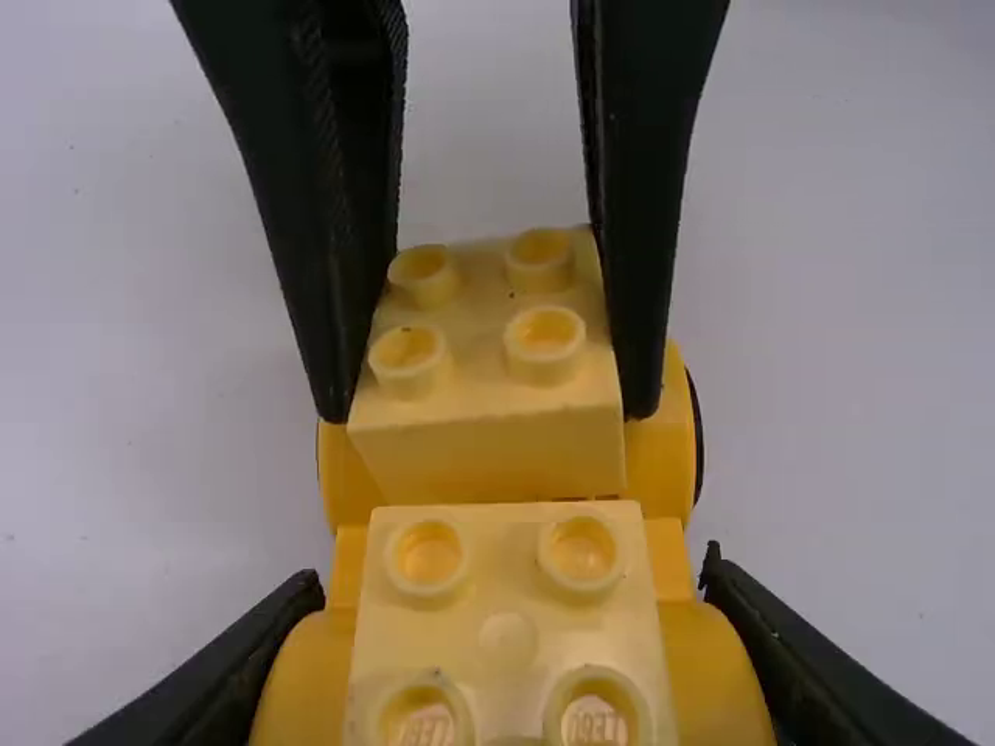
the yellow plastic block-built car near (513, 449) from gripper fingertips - 0.035 meters
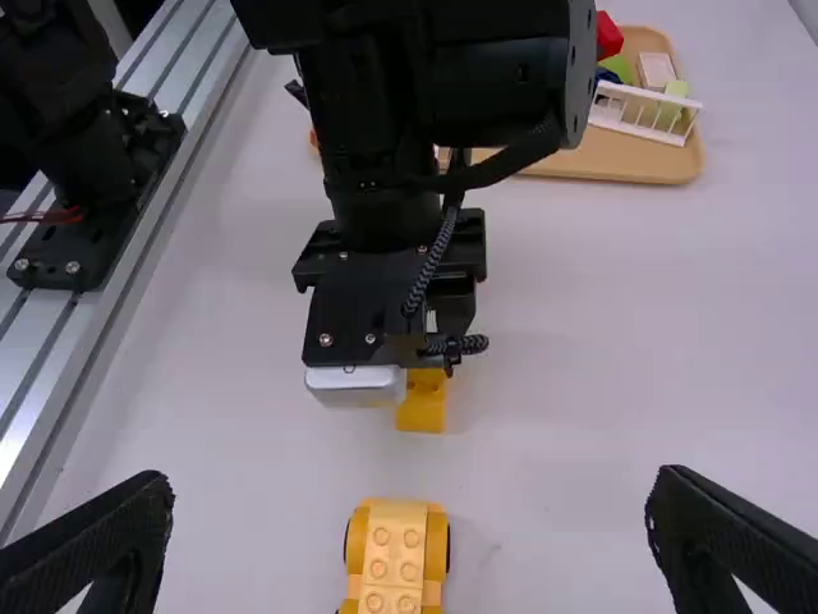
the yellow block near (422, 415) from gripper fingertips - 0.235 meters
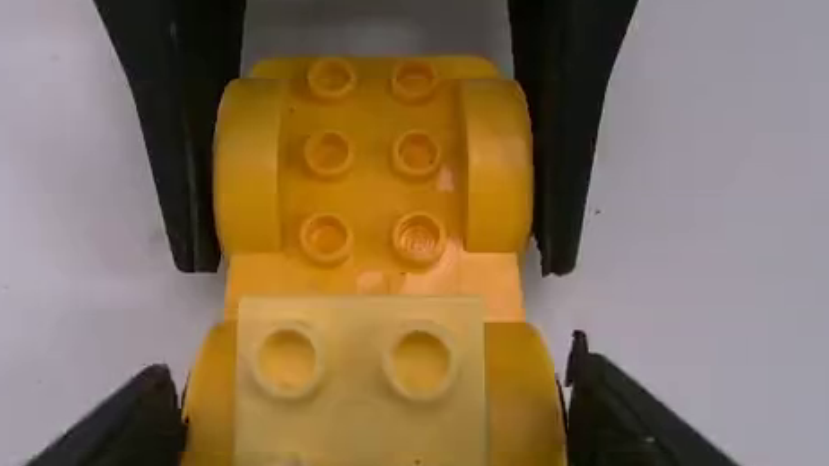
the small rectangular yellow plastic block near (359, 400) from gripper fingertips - 0.006 meters
